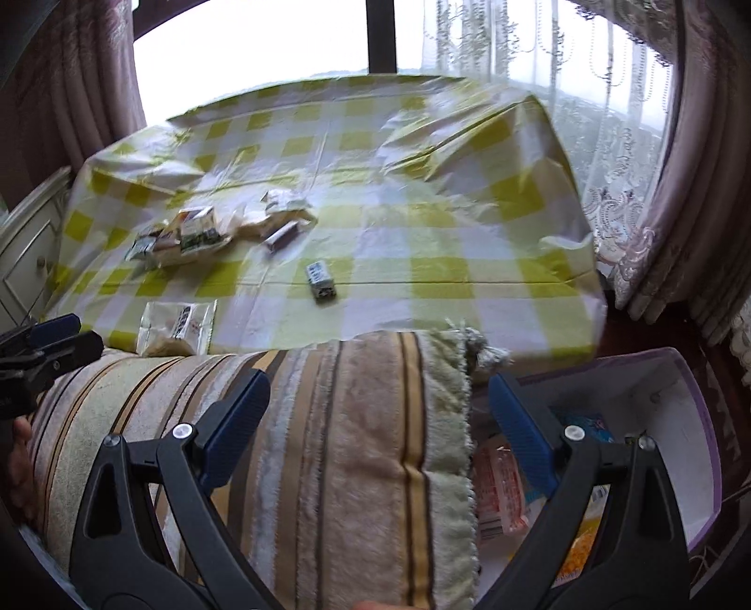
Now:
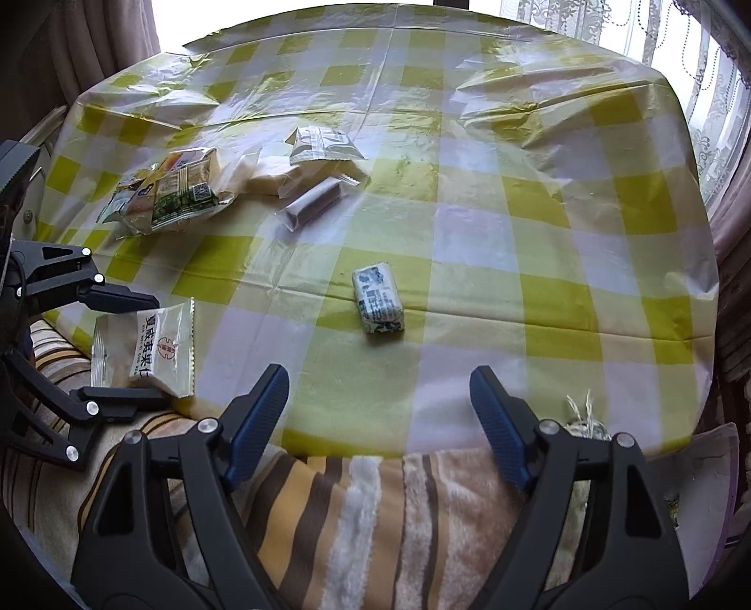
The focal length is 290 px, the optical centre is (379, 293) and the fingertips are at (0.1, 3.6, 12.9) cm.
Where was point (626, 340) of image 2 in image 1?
[499, 285]
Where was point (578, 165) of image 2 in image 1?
[464, 184]
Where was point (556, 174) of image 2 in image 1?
[448, 194]
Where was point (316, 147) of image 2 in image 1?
[281, 202]
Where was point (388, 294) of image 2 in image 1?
[324, 273]
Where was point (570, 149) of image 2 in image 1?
[458, 173]
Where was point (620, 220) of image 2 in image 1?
[497, 213]
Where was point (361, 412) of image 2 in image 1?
[312, 336]
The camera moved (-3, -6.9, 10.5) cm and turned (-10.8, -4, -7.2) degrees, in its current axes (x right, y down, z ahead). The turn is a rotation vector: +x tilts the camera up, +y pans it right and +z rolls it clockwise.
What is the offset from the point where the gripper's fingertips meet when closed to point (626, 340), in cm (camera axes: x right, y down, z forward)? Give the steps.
Same point in image 1: (499, 285)
Lens distortion: too large to triangulate
Estimated depth ~ 13.6 cm
Right of the camera ~ 16.2 cm
Down from the camera ~ 3.1 cm
From the fingertips = (right, down, depth) - fingertips = (16.2, 3.1, 13.6) - (0.1, 3.6, 12.9) = (16.1, -0.5, 0.7) cm
If I closed now, would that point be between the fingertips? no
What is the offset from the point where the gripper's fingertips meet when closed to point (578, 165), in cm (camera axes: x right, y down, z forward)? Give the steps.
Same point in image 1: (464, 184)
Lens distortion: too large to triangulate
Estimated depth ~ 20.2 cm
Right of the camera ~ 18.4 cm
Down from the camera ~ -11.8 cm
From the fingertips = (right, down, depth) - fingertips = (18.4, -11.8, 20.2) - (0.1, 3.6, 12.9) = (18.3, -15.4, 7.3) cm
If I closed now, would that point be between the fingertips? no
